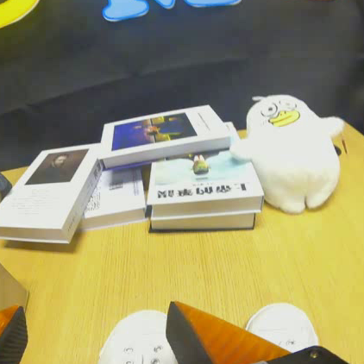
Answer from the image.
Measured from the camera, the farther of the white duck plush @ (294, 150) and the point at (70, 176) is the point at (70, 176).
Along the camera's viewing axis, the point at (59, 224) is 38.0 centimetres out.
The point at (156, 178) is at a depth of 44.9 centimetres.
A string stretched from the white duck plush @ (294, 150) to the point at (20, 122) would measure 72.9 centimetres.
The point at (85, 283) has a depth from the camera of 36.3 centimetres.
